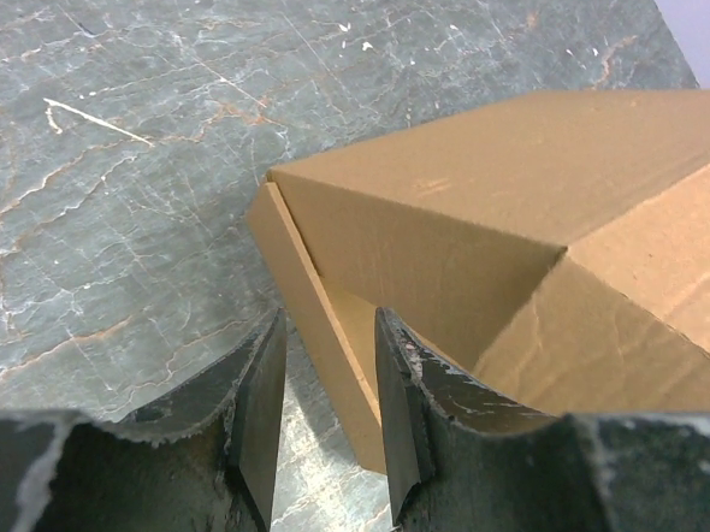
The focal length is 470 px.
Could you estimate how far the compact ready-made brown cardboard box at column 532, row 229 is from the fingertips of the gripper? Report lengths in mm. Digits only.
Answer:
69
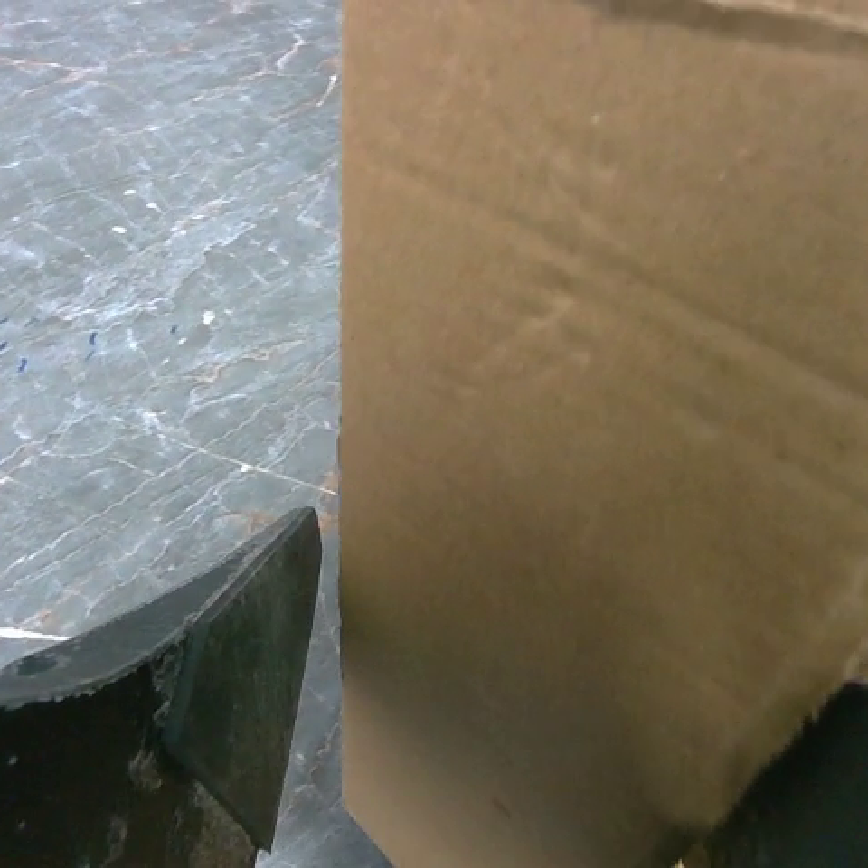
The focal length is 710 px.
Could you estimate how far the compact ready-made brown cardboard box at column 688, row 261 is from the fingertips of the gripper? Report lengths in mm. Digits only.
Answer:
101
